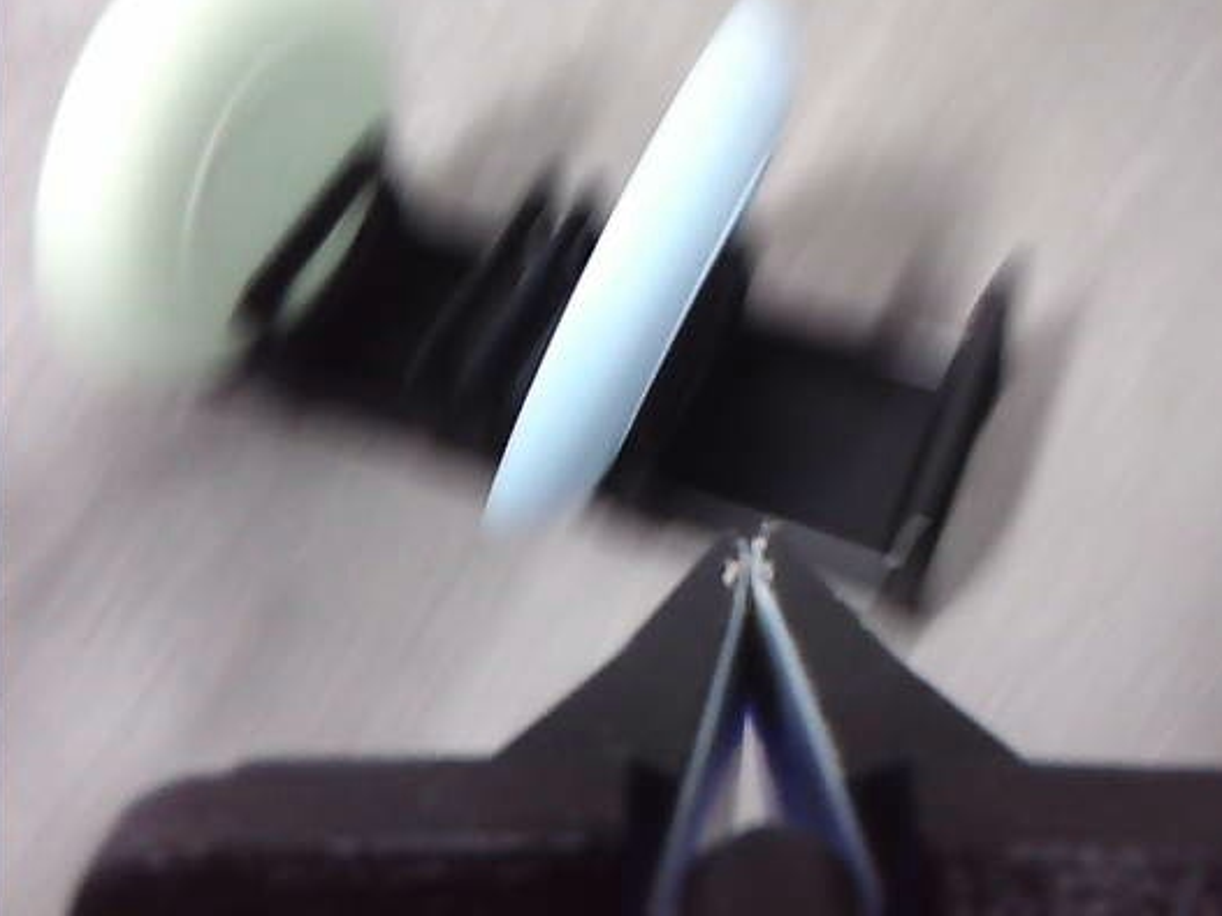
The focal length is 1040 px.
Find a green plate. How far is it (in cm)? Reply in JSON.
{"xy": [202, 128], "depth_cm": 39.0}
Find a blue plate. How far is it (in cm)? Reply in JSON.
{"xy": [643, 267], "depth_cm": 29.3}
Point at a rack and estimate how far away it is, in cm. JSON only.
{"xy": [826, 432], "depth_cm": 44.7}
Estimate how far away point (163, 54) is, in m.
0.374
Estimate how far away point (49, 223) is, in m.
0.371
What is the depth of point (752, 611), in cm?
10.9
